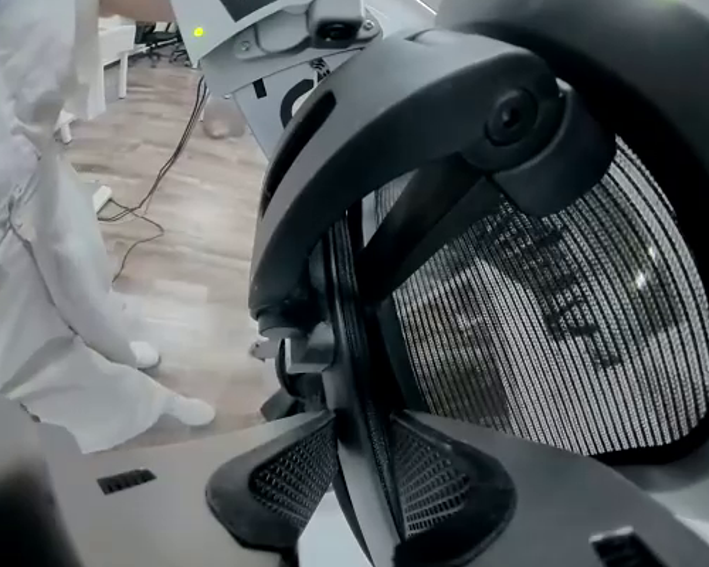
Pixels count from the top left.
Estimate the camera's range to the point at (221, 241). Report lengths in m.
1.111 m.
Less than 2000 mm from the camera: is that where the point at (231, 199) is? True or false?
True.
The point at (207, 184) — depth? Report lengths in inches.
48.1 in.
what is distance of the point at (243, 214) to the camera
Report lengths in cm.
126.7 cm.
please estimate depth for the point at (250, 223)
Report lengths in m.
1.267 m.
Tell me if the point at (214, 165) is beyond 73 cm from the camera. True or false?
True.
